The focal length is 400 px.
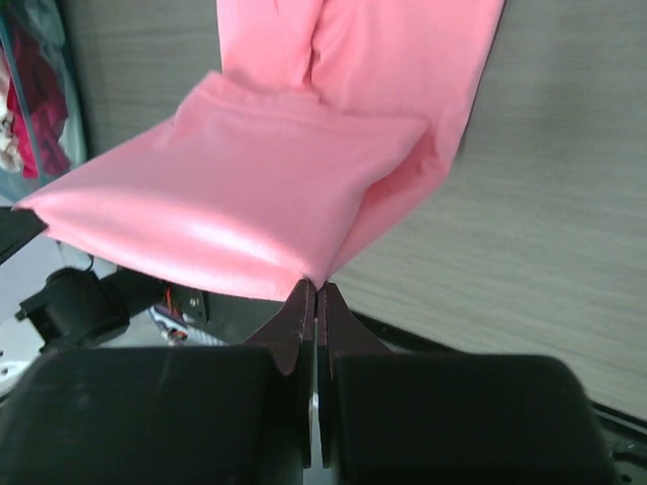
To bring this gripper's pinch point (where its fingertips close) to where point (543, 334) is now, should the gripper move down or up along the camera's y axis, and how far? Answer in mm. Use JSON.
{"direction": "down", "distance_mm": 44}

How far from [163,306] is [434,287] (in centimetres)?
39.6

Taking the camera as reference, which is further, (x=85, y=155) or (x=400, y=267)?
(x=85, y=155)

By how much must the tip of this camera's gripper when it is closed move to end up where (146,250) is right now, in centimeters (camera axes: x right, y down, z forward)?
(-8.4, -1.4, 4.2)

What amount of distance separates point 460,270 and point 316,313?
19.8 centimetres

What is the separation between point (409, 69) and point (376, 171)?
79mm

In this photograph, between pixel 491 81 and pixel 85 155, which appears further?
pixel 85 155

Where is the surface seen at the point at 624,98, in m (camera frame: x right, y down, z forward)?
(0.149, -0.071, 0.195)

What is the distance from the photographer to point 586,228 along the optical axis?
0.226 metres

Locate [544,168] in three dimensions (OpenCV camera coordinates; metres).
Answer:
(0.127, -0.043, 0.227)

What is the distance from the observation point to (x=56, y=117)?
1.508 feet

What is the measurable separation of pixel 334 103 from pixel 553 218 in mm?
160

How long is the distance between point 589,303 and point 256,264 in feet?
0.684

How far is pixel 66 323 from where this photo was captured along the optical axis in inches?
16.28

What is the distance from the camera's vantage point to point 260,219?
168 millimetres

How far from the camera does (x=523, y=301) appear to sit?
10.36 inches

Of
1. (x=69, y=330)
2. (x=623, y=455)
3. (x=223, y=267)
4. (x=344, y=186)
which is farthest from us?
(x=69, y=330)

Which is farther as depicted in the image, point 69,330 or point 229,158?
point 69,330

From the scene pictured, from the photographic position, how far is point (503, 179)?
0.242 m

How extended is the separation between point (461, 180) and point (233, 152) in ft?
0.479

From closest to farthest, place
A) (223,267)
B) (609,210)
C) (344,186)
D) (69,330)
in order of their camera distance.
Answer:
(223,267) → (344,186) → (609,210) → (69,330)

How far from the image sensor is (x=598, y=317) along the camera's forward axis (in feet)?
0.786

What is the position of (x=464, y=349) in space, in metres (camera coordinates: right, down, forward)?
(0.107, 0.082, 0.303)

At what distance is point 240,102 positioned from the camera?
29.5 centimetres

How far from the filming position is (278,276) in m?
0.152

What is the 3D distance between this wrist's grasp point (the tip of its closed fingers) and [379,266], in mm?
177

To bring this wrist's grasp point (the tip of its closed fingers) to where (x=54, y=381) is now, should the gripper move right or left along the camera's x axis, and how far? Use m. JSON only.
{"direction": "left", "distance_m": 0.020}
